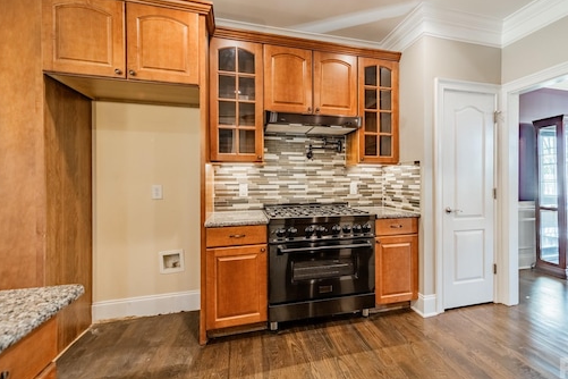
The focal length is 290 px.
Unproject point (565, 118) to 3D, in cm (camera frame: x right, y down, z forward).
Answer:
(350, -88, 318)

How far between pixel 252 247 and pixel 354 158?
4.54 ft

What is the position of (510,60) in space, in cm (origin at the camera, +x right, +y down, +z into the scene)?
(218, -123, 249)

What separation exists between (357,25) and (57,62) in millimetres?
2418

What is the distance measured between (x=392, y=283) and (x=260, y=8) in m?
2.74

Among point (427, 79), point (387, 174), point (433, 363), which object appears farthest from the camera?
point (387, 174)

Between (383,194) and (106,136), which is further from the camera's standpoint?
(383,194)

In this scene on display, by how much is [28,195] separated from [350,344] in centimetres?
239

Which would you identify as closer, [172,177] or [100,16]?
[100,16]

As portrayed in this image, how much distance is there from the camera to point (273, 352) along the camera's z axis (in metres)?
2.17

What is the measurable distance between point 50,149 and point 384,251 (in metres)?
2.64

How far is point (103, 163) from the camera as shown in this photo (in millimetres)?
2744

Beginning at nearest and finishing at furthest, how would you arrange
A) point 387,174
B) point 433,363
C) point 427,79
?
point 433,363
point 427,79
point 387,174

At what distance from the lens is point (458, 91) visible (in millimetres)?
2548

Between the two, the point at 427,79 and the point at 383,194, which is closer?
the point at 427,79

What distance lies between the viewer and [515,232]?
2583 millimetres

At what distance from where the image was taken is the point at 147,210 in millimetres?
2825

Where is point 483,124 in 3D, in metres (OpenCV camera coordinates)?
(1.96, -0.64, 2.59)

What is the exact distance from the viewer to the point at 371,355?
204 centimetres

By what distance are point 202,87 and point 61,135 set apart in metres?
1.04

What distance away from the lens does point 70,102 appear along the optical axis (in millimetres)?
2332

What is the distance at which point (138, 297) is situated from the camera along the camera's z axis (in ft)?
9.29

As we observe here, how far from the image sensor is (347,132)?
296cm
